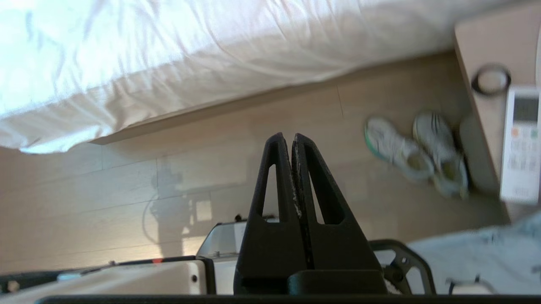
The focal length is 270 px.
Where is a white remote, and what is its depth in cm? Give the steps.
Location: (521, 161)
Edge pixels: (519, 202), (526, 87)
Apparent span = sqrt((526 - 519)^2 + (202 - 87)^2) = 115 px
Physical span: about 20.6 cm
Distance from the camera = focal length * physical span / apparent span = 270 * 20.6 / 115 = 48.4 cm
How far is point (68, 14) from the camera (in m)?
0.771
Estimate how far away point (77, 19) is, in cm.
75.8
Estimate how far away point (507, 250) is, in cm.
39.9
